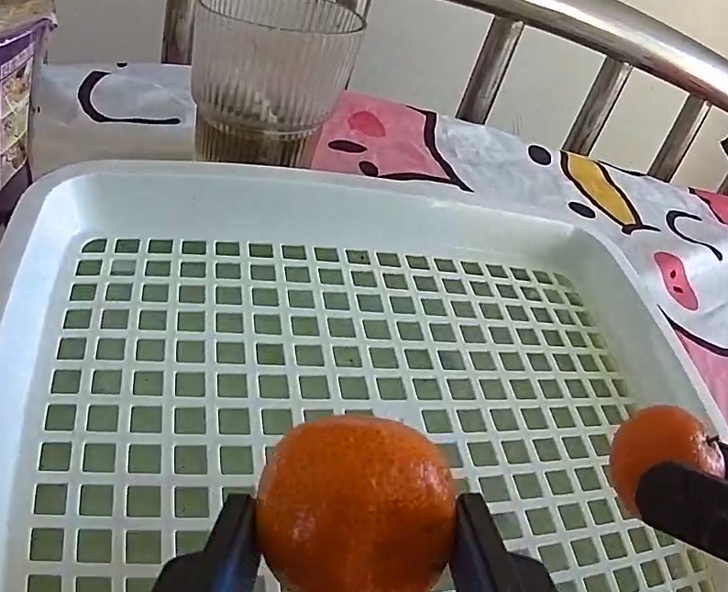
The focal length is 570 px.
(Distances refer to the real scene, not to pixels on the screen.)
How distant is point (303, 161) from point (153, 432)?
0.175 m

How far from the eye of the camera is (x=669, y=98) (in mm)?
1601

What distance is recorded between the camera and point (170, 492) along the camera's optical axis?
0.542ft

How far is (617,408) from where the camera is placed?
0.248m

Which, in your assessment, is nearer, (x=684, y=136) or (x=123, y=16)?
(x=684, y=136)

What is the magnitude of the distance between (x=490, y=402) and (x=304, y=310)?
0.287ft

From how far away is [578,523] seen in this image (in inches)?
7.69

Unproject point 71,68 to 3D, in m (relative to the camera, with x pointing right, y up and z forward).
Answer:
(-0.215, 0.177, 0.358)

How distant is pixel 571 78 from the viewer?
158.4cm

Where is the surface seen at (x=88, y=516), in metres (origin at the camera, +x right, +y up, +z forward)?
(-0.086, -0.066, 0.151)

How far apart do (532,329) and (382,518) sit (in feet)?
0.626

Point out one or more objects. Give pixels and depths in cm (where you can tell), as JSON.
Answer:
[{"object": "ribbed glass", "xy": [276, 76]}, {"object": "orange mandarin", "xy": [357, 519], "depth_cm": 9.9}, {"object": "white perforated tray", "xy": [13, 283], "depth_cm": 17.9}]

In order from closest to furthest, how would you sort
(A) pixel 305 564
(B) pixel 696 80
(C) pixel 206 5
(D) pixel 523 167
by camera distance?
(A) pixel 305 564 < (C) pixel 206 5 < (D) pixel 523 167 < (B) pixel 696 80

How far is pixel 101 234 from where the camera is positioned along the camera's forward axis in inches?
9.57

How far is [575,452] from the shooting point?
0.223 m

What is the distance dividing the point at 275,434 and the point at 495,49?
438 mm

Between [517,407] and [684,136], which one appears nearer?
[517,407]

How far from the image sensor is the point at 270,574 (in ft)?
0.505
